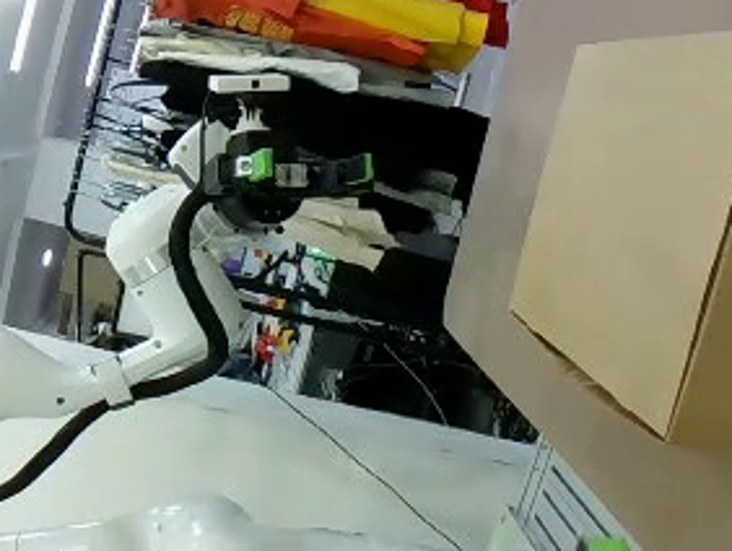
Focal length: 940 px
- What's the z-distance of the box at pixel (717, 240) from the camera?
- 1.2 ft
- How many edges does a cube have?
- A cube has twelve edges.
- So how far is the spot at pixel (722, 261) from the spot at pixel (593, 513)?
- 1.9 ft
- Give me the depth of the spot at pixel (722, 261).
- 1.2 ft
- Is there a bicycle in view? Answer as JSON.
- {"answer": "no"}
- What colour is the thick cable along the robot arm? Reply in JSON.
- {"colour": "black"}
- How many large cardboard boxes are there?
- Just one
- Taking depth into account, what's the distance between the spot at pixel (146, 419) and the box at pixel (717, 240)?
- 5.6 ft
